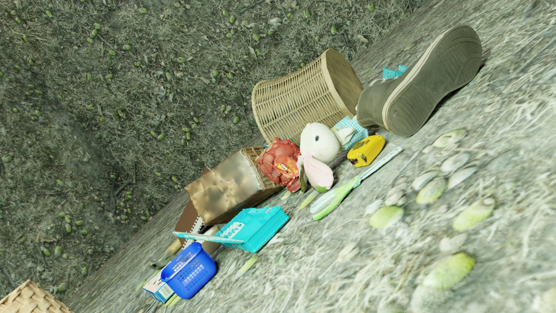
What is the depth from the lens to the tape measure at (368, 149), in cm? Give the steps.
Edges: (352, 164), (381, 135)
Actual size across the view: about 7.0 cm
Apparent size = sqrt((381 - 352)^2 + (164 - 135)^2) = 41 px
Focal length: about 400 px
Distance = focal length * actual size / apparent size = 400 * 7.0 / 41 = 68.3 cm
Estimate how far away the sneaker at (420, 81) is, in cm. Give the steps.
Edges: (360, 124), (480, 40)
Actual size across the view: about 25.1 cm
Apparent size = sqrt((480 - 360)^2 + (124 - 40)^2) = 146 px
Distance = focal length * actual size / apparent size = 400 * 25.1 / 146 = 68.8 cm
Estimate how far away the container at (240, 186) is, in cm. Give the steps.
Edges: (187, 193), (263, 149)
Actual size across the view: about 20.3 cm
Apparent size = sqrt((263 - 187)^2 + (193 - 149)^2) = 88 px
Distance = focal length * actual size / apparent size = 400 * 20.3 / 88 = 92.3 cm
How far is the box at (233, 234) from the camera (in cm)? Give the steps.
Edges: (184, 238), (281, 207)
Actual size across the view: about 19.5 cm
Apparent size = sqrt((281 - 184)^2 + (238 - 207)^2) = 102 px
Distance = focal length * actual size / apparent size = 400 * 19.5 / 102 = 76.5 cm
